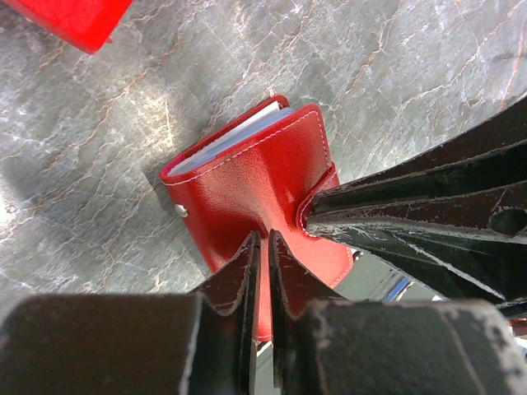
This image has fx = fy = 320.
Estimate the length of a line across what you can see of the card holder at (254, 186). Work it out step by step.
Actual span ≈ 7.9 cm
Edge pixels: (204, 259), (337, 176)
Span in the image = √((337 - 204)² + (259 - 176)²) = 157 px
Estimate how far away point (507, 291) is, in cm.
11.5
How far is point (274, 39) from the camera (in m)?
0.150
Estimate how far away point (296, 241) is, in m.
0.165
